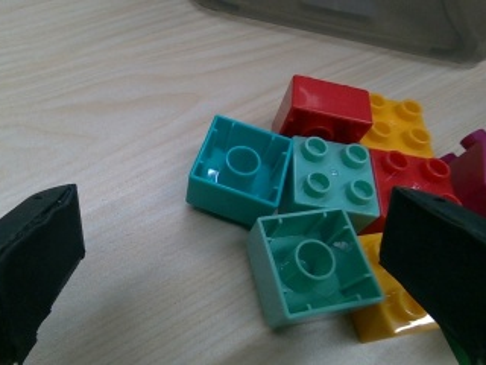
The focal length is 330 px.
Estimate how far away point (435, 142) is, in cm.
16.8
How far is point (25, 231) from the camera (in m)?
0.07
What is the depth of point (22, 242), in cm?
6.4
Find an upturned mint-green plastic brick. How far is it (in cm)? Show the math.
Location: (312, 266)
Edge pixels: (254, 277), (360, 249)
Apparent size = sqrt((360 - 254)**2 + (277 - 249)**2) = 110 px
Physical size ~ 3.6 cm
Depth = focal length * physical size / apparent size = 330 * 3.6 / 110 = 10.8 cm
